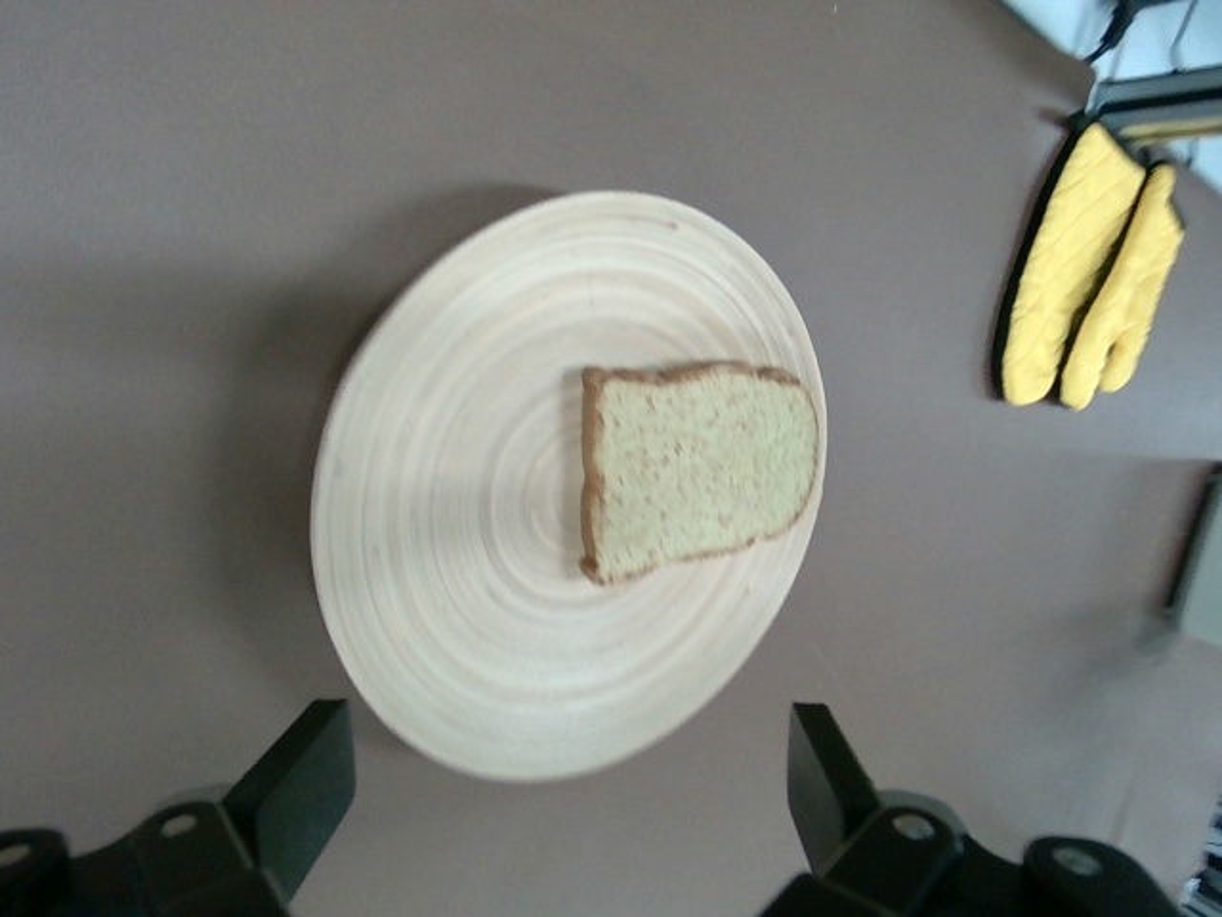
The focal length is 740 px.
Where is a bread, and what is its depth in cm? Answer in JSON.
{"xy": [697, 453], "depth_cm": 41.0}
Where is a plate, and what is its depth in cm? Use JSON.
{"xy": [520, 669], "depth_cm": 39.7}
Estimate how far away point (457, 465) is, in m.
0.35
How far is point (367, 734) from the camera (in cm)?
37.6
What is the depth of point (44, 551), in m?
0.28
